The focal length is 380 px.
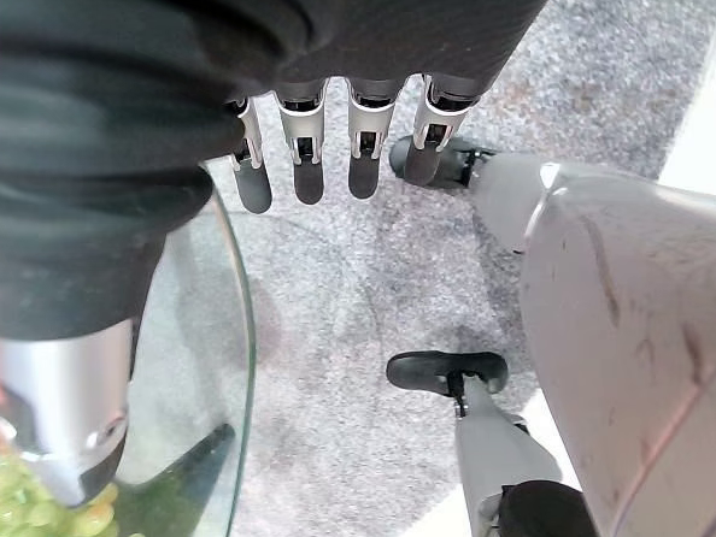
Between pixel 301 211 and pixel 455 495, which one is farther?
pixel 455 495

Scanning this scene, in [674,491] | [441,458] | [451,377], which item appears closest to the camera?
[674,491]

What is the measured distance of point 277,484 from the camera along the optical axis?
2.601ft

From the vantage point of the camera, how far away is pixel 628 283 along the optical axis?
0.492 feet

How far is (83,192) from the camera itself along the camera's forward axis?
0.131ft

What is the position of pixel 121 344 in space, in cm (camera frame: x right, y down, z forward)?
(-3.7, 1.2, 5.6)

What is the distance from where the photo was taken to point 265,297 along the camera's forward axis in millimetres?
675

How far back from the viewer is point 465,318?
642 mm

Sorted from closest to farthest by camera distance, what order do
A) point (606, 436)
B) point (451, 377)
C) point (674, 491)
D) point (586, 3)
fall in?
point (674, 491), point (606, 436), point (586, 3), point (451, 377)

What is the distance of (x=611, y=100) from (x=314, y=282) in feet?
1.583

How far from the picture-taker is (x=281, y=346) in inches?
27.53

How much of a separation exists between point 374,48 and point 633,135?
0.593 m

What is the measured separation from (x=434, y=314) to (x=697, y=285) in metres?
0.529

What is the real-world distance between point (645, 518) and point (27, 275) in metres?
0.158

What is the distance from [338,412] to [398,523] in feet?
0.921

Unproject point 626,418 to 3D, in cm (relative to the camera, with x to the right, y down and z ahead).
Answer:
(8.8, 5.0, 13.2)

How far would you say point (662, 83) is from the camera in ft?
1.666

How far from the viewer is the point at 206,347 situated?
270 millimetres

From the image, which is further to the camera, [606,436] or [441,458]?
[441,458]

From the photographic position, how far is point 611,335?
0.150 metres

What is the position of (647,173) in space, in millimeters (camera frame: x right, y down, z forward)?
(382, -125, 540)

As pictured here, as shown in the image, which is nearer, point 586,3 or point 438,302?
point 586,3

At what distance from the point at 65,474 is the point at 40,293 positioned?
33mm
